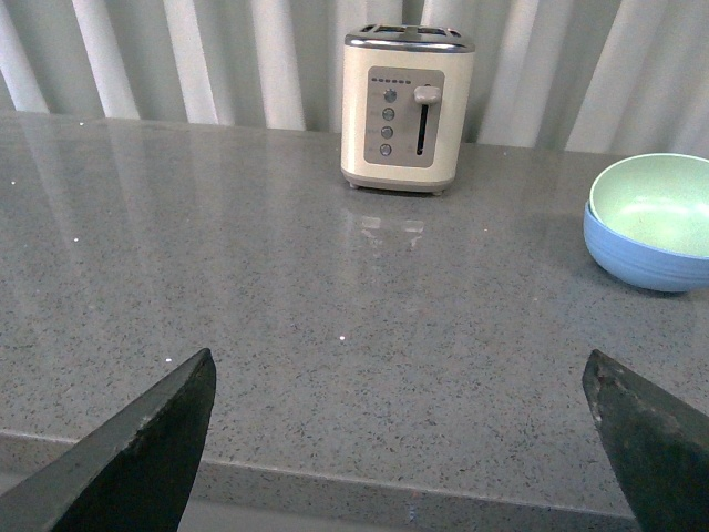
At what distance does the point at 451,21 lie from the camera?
67.2 centimetres

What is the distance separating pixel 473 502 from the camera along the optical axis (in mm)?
231

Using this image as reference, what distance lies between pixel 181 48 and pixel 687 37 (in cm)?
81.3

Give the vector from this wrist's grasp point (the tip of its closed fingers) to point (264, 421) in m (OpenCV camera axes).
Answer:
(-0.063, 0.069, 0.165)

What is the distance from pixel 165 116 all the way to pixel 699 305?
88.9 cm

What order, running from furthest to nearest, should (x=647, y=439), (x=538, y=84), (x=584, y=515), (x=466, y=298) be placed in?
(x=538, y=84) > (x=466, y=298) > (x=584, y=515) > (x=647, y=439)

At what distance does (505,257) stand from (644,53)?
0.506 metres

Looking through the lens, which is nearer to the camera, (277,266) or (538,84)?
(277,266)

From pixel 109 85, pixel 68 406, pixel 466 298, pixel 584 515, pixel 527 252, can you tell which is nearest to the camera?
pixel 584 515

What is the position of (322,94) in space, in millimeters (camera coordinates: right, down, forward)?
(-56, -318, 790)

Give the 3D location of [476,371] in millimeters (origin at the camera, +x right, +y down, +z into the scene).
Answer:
(85, 69, 308)

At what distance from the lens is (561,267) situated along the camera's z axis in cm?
43.0

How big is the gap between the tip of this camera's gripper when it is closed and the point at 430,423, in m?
0.185

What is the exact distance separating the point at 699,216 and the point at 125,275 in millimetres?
544

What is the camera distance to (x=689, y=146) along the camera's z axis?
2.452ft

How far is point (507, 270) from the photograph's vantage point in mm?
423

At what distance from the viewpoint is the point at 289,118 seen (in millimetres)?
799

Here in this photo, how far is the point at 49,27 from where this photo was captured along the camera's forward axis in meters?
0.787

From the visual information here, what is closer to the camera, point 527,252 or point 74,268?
point 74,268

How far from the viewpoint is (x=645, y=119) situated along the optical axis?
0.743m

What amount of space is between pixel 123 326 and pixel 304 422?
0.168 meters

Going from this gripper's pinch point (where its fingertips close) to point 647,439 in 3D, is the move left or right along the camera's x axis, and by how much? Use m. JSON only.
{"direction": "right", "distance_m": 0.045}

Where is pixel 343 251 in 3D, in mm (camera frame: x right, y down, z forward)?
(-10, -22, 444)

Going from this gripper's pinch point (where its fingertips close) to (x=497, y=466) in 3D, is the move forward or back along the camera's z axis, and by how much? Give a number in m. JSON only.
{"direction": "forward", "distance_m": 0.144}

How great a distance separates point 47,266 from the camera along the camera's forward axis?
402mm

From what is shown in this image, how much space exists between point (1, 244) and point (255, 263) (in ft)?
0.844

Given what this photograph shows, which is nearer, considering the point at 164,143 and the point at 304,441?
the point at 304,441
